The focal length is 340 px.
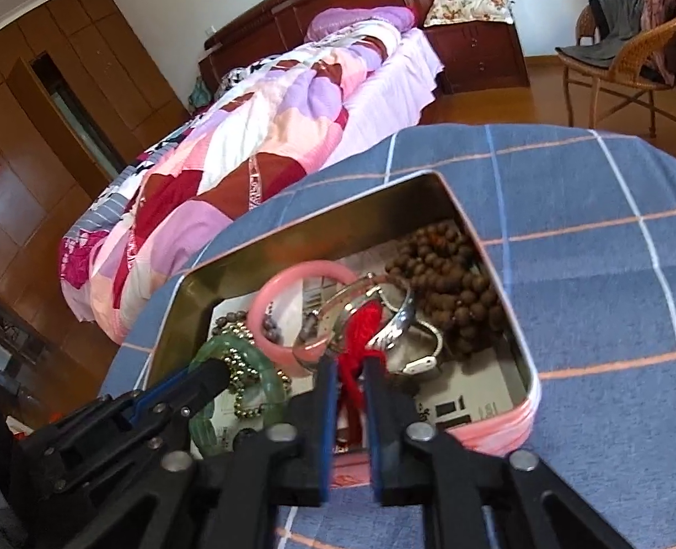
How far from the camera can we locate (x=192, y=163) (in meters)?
0.81

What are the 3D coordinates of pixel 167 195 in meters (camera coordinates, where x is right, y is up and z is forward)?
(-0.449, 0.210, 0.794)

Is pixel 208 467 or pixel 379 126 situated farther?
pixel 379 126

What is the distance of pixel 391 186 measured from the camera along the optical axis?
0.639 ft

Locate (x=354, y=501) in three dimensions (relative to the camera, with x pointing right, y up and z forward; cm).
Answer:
(0.7, -10.2, 12.6)

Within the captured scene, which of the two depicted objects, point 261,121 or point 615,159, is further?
point 261,121

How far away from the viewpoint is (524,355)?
0.09 metres

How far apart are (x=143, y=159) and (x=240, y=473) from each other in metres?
2.07

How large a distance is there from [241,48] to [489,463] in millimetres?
2917

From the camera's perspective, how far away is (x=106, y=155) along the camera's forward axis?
7.930 feet

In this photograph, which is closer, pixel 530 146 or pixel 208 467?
pixel 208 467

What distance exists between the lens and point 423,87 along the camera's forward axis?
55.17 inches

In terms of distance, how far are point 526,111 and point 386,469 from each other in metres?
1.81

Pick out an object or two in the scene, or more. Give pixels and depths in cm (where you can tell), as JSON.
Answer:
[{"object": "round table", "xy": [657, 292]}, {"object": "open metal tin", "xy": [514, 336], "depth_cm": 10.2}, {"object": "pink bangle", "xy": [266, 303]}, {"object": "green jade bangle", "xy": [238, 347]}, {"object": "red cord ornament", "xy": [362, 330]}]

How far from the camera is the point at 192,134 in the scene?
97.3cm

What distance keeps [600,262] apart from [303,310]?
185 millimetres

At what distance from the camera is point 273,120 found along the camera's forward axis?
77.1 centimetres

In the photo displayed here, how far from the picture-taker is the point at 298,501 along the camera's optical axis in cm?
6.2
